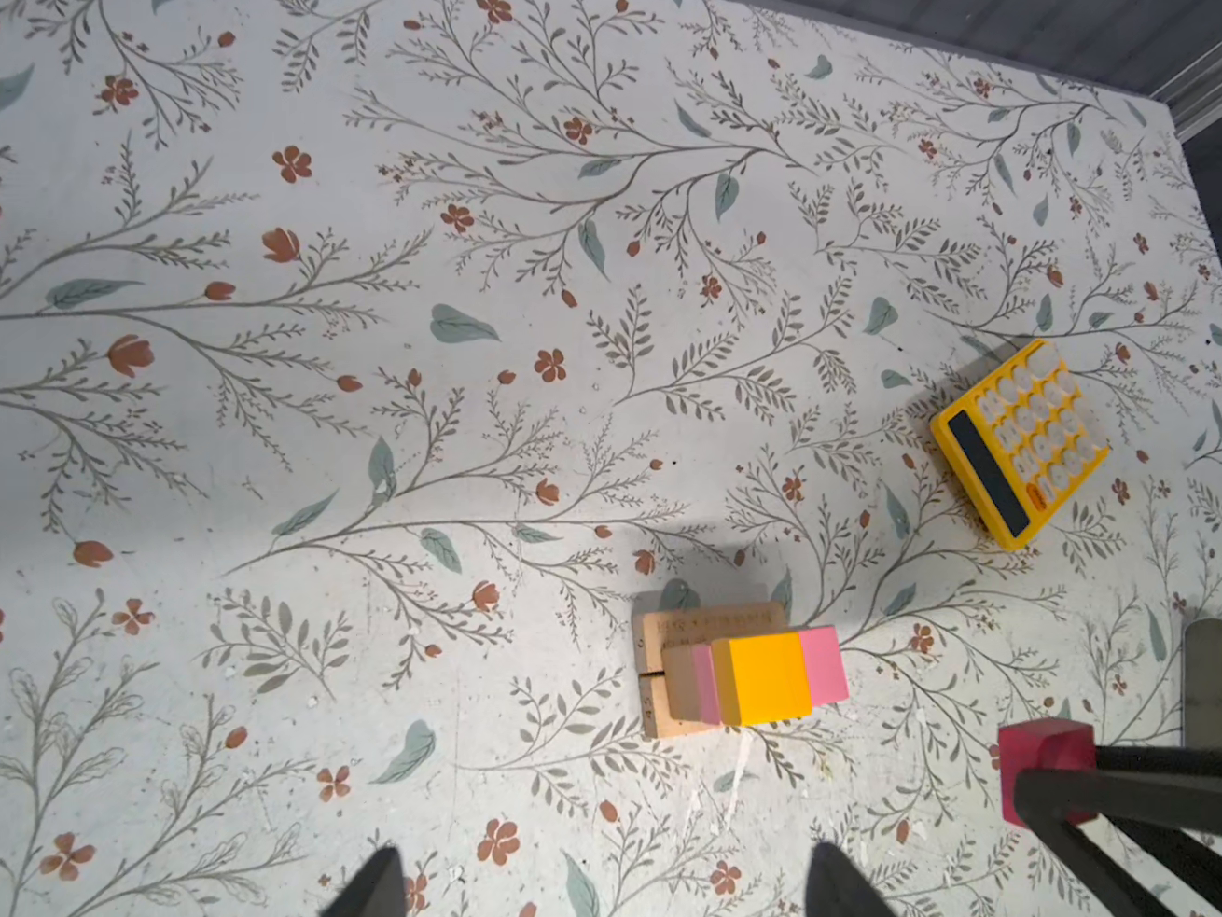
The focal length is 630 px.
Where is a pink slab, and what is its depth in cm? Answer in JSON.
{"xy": [824, 664], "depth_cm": 25.4}
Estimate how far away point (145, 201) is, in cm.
26.3
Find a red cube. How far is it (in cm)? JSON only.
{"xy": [1048, 742], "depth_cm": 21.1}
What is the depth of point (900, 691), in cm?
33.6
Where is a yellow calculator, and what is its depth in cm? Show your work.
Pixel: (1023, 442)
Endpoints: (982, 379), (1064, 502)
Apparent size = sqrt((1064 - 982)^2 + (502 - 379)^2) = 148 px
Real size: about 8.7 cm
Depth = focal length * real size / apparent size = 630 * 8.7 / 148 = 37.0 cm
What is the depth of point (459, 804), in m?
0.254
